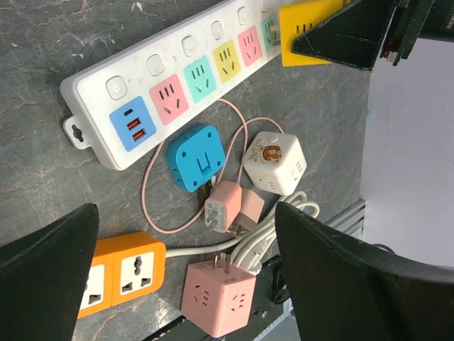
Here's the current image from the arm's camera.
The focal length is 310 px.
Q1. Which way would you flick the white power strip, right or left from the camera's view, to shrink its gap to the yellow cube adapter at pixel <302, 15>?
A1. right

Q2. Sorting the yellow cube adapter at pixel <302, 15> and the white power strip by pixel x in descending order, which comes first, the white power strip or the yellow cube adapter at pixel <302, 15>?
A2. the yellow cube adapter

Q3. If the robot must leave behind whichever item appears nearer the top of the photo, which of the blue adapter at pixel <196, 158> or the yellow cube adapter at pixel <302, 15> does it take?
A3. the blue adapter

